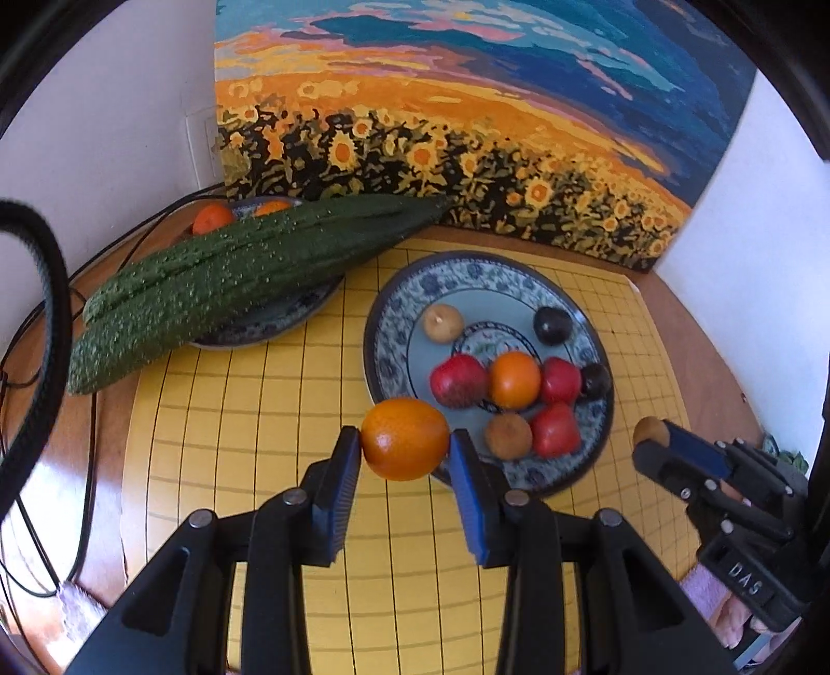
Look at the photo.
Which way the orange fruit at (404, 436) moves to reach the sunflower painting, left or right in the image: right.
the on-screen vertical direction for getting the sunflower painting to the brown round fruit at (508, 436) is down
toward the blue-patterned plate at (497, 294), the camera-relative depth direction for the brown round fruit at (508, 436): farther
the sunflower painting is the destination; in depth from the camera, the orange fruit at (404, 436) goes farther
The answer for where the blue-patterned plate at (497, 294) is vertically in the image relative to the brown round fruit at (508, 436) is up.
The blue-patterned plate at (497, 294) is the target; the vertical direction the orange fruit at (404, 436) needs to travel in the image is up.
